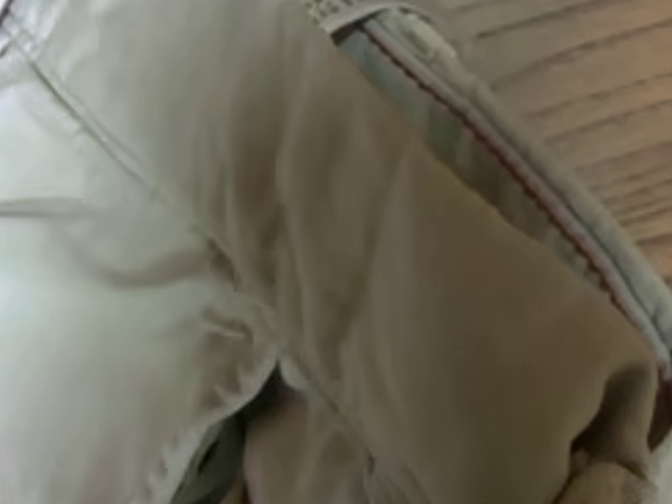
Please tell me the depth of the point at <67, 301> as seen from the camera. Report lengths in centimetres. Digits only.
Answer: 23.2
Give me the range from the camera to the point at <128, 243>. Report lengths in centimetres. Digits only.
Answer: 23.0
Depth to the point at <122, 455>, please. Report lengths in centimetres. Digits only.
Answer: 23.7
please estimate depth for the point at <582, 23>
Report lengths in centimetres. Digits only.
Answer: 21.9
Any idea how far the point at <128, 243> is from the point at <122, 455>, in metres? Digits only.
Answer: 0.053
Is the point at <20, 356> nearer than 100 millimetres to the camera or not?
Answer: No
